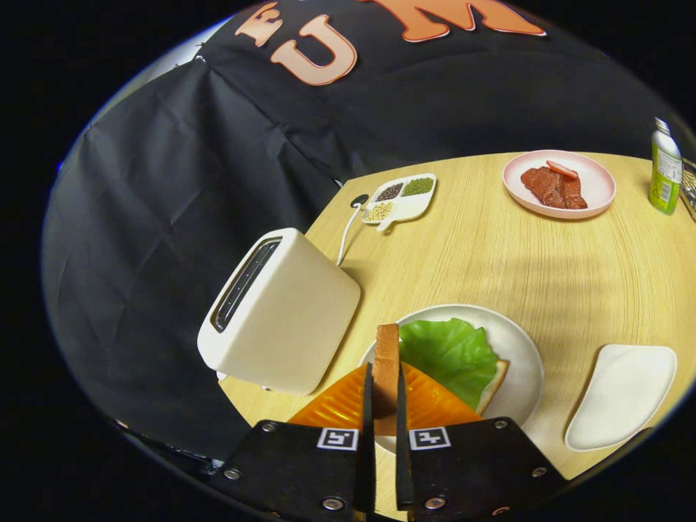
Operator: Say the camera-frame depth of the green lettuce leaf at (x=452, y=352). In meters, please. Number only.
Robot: 0.197
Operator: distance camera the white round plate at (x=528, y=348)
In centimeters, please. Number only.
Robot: 15.1
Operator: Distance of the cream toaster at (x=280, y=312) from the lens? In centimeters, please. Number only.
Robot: 25.5
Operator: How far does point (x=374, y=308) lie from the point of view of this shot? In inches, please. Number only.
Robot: 13.3
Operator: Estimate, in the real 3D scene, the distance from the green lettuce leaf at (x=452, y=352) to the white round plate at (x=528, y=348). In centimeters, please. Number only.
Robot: 7.5
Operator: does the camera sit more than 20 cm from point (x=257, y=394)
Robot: Yes
